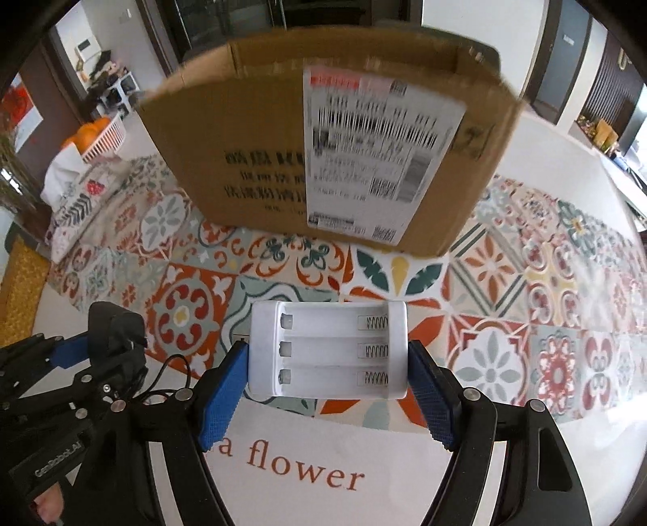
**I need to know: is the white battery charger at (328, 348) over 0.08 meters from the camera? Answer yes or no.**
Yes

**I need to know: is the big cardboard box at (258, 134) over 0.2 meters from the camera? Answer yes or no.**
No

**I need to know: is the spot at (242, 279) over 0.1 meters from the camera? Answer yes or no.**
Yes

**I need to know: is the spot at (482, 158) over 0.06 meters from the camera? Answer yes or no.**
Yes

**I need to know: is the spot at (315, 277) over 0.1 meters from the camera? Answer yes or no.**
Yes

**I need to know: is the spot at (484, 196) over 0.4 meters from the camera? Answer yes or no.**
No

